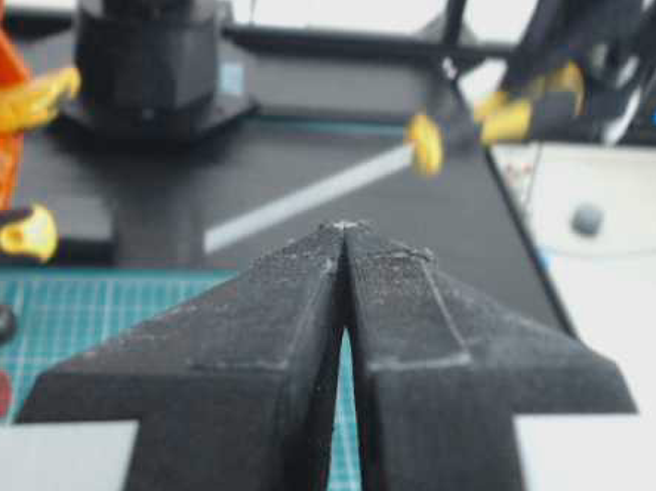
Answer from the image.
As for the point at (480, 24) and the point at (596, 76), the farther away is the point at (480, 24).
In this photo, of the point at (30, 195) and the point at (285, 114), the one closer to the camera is the point at (30, 195).
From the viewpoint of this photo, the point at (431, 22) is 96.7cm away.
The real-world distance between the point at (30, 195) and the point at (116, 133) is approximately 9.1cm.
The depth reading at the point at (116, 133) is 73.0cm.
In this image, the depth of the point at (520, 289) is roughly 67.6cm.
